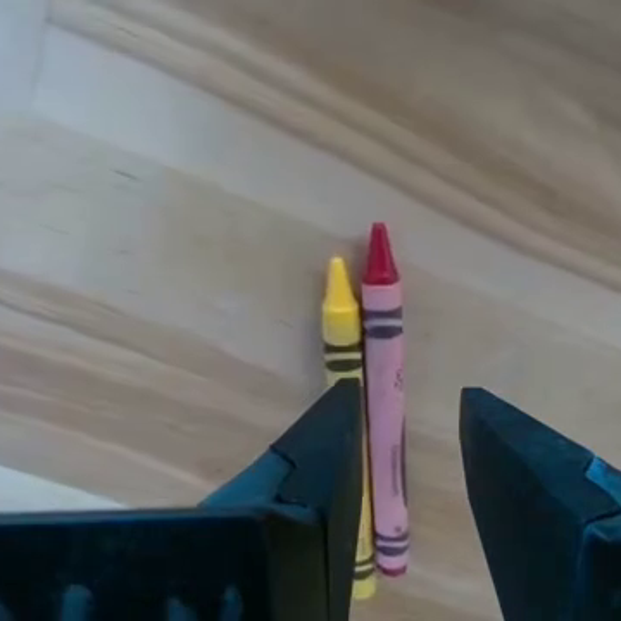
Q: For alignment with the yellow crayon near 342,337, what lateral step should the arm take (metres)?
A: left by 0.017 m
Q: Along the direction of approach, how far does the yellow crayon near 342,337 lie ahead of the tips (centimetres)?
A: 1.6 cm
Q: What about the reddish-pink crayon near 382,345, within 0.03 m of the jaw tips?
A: yes
